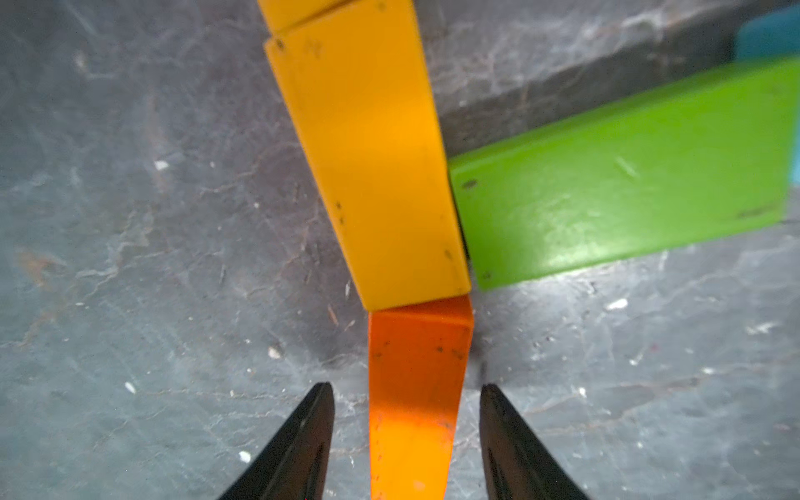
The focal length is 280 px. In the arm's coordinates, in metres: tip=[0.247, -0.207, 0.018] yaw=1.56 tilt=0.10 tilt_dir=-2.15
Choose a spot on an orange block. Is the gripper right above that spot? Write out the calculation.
Orange block: at (416, 390)
Where the gripper would land: (403, 400)
Offset right in the picture ~ 0.004 m
Offset up in the picture ~ 0.014 m
Picture right, in the arm's axes = (cos(yaw), sin(yaw)) = (cos(1.56), sin(1.56)) = (0.011, 1.000)
Picture up, in the arm's axes = (-sin(yaw), cos(yaw)) = (-1.000, 0.011)
Move = offset right * picture right + offset up * picture up = 0.004 * (0.011, 1.000) + 0.014 * (-1.000, 0.011) = (-0.014, 0.004) m
Target = tip + move = (0.247, -0.207) + (-0.014, 0.004) = (0.233, -0.203) m
Distance to move = sqrt((-0.014)**2 + 0.004**2) = 0.015 m
Lined up (within 0.02 m)? 0.015 < 0.02, so yes
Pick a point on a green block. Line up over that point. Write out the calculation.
Green block: at (627, 173)
Where the gripper would land: (403, 400)
Offset right in the picture ~ 0.045 m
Offset up in the picture ~ 0.074 m
Picture right, in the arm's axes = (cos(yaw), sin(yaw)) = (cos(1.56), sin(1.56)) = (0.011, 1.000)
Picture up, in the arm's axes = (-sin(yaw), cos(yaw)) = (-1.000, 0.011)
Move = offset right * picture right + offset up * picture up = 0.045 * (0.011, 1.000) + 0.074 * (-1.000, 0.011) = (-0.074, 0.046) m
Target = tip + move = (0.247, -0.207) + (-0.074, 0.046) = (0.173, -0.161) m
Distance to move = sqrt((-0.074)**2 + 0.046**2) = 0.087 m
Lined up to begin with (within 0.02 m)? 0.087 >= 0.02, so no
